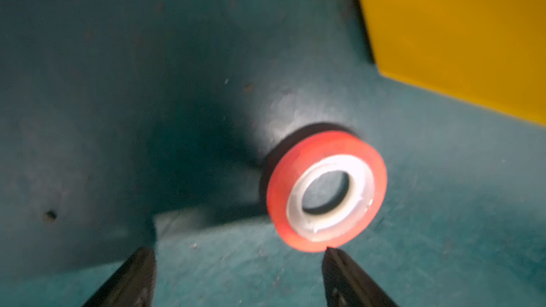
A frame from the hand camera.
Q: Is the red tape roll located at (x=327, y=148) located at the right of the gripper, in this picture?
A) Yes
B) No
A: A
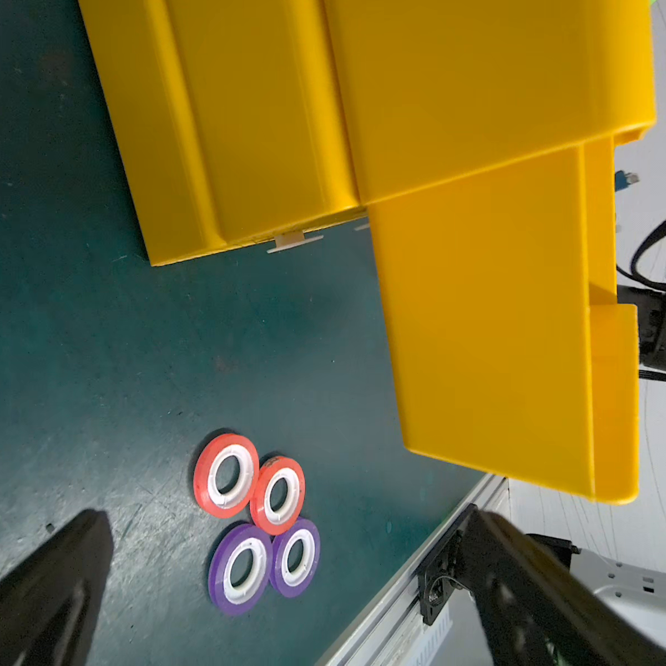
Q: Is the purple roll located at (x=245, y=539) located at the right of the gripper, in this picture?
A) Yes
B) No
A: B
